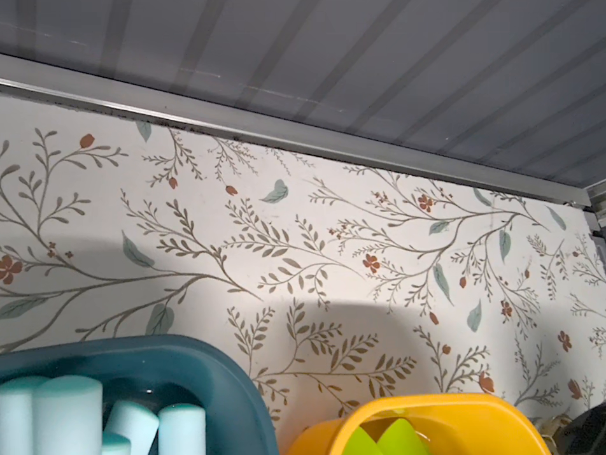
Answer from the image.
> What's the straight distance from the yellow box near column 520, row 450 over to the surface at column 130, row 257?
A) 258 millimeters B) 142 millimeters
A
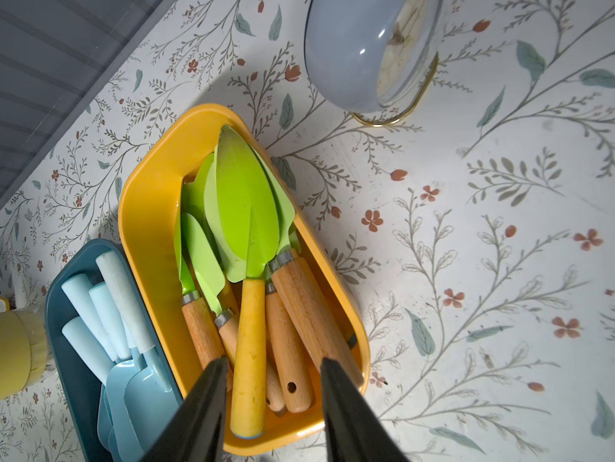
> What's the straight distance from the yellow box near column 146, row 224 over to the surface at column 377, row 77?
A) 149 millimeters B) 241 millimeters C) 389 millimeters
B
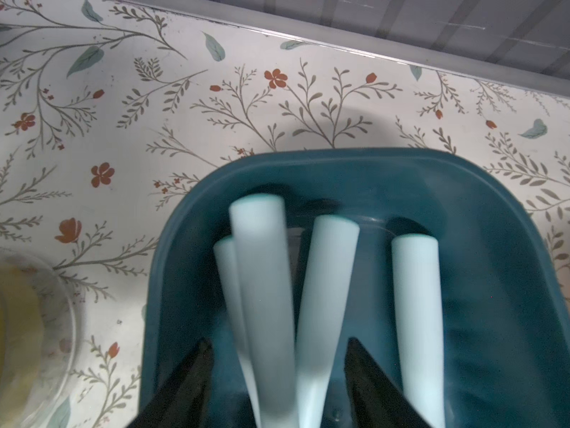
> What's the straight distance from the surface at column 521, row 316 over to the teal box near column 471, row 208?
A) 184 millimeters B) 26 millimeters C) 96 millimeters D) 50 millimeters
D
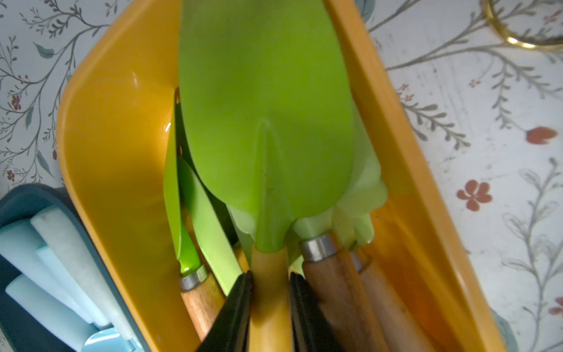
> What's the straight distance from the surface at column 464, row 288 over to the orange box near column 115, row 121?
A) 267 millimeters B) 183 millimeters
B
